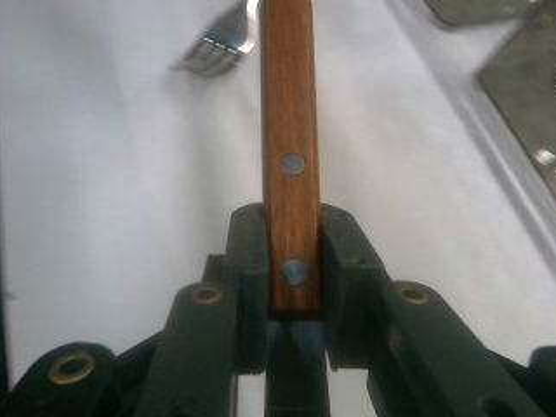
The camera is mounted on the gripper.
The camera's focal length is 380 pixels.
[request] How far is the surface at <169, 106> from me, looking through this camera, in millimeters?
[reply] 168
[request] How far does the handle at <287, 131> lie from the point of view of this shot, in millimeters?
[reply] 90
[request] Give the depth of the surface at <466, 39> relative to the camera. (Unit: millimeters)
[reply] 230
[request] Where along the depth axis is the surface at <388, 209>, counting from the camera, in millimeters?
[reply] 173
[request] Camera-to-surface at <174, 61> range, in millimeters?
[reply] 179
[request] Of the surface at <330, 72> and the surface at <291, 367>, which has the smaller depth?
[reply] surface at <291, 367>
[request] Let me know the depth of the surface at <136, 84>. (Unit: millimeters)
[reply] 169
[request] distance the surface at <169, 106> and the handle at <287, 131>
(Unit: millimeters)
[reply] 98
